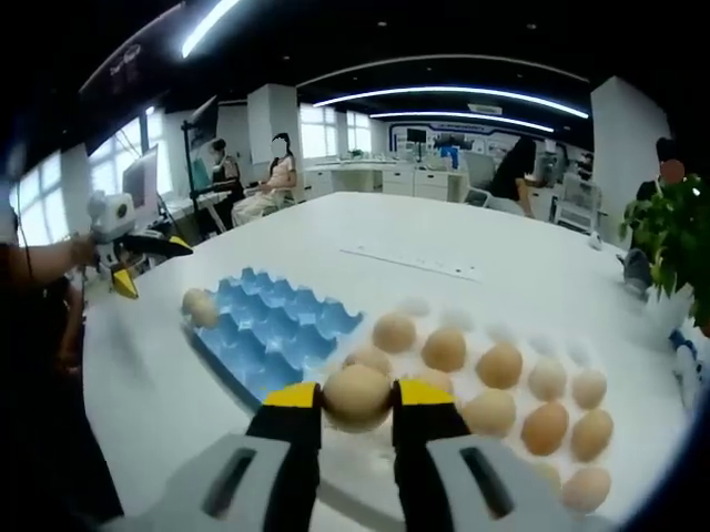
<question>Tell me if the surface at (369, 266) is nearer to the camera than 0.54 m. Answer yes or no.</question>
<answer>Yes</answer>
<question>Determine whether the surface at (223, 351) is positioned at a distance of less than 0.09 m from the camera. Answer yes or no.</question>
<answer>No</answer>
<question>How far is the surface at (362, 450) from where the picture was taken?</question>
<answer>~0.12 m</answer>
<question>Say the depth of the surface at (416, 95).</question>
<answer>~4.55 m</answer>
